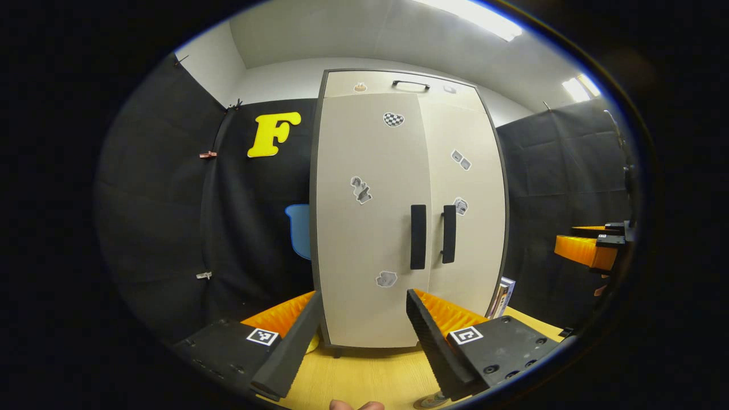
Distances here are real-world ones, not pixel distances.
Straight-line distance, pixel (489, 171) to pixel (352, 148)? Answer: 38 centimeters
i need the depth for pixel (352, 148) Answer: 39 centimeters
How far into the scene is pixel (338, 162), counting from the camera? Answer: 39 centimeters
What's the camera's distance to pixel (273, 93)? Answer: 92 centimeters
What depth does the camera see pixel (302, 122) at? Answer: 94 centimeters
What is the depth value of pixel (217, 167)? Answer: 74 centimeters
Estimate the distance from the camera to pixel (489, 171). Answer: 41 centimeters
